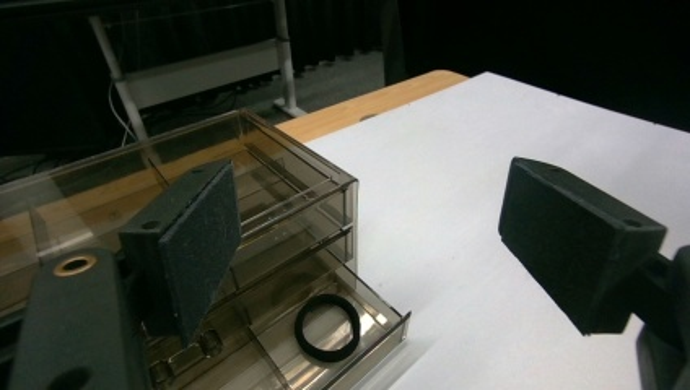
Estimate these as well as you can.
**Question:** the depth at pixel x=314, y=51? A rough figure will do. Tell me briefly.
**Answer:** The camera is 2610 mm from pixel x=314, y=51.

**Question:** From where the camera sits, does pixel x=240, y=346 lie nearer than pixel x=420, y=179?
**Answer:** Yes.

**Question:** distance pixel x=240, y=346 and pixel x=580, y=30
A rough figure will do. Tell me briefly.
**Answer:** Roughly 953 mm.

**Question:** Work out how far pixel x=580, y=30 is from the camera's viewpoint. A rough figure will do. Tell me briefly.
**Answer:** Maybe 791 mm.

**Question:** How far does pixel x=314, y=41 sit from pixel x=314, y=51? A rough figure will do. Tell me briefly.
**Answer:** About 68 mm apart.

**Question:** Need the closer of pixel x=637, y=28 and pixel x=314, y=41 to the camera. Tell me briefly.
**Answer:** Pixel x=637, y=28 is closest.

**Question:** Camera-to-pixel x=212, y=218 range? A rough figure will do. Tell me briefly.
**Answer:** Depth: 86 mm.

